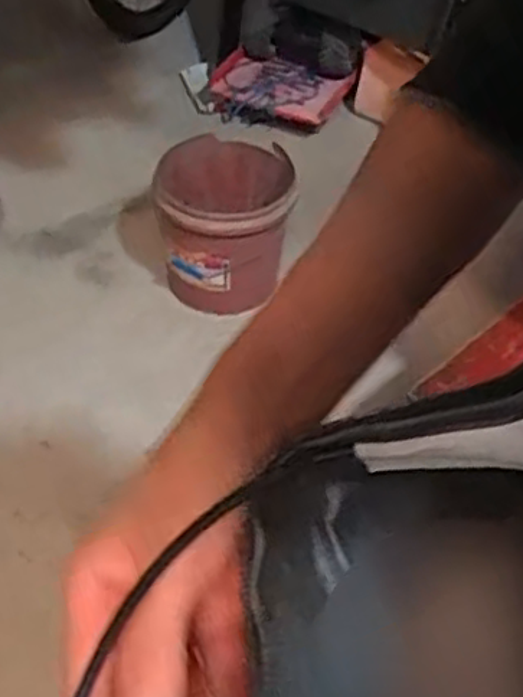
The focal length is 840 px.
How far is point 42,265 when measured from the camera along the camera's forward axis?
68.13 inches

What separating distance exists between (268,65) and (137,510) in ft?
7.15

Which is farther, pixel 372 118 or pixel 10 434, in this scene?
pixel 372 118

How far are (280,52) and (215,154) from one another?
2.515ft

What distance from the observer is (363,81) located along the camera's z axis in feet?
7.40

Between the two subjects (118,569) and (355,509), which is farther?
(355,509)

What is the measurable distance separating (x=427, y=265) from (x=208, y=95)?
2.10 meters

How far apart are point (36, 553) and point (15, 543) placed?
3.8 cm

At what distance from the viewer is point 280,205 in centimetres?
155.2

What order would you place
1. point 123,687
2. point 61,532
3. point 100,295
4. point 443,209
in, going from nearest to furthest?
point 123,687, point 443,209, point 61,532, point 100,295

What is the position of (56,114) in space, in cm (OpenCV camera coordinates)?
(-64.2, -73.5, 260.5)

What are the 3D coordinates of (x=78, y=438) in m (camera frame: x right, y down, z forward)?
(-0.321, 0.157, 1.484)

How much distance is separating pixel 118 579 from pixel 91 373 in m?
1.32

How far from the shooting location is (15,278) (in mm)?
1694

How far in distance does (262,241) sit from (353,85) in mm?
899

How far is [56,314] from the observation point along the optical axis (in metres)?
1.66

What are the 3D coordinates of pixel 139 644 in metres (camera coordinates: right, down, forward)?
(-0.039, 0.094, 0.271)

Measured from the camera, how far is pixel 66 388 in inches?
60.74

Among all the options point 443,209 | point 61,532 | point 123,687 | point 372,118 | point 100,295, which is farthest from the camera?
point 372,118

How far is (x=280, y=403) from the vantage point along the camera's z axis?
1.029 ft

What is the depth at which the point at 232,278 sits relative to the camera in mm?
1626

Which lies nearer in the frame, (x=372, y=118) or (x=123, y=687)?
(x=123, y=687)

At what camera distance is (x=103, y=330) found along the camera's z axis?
5.439 ft
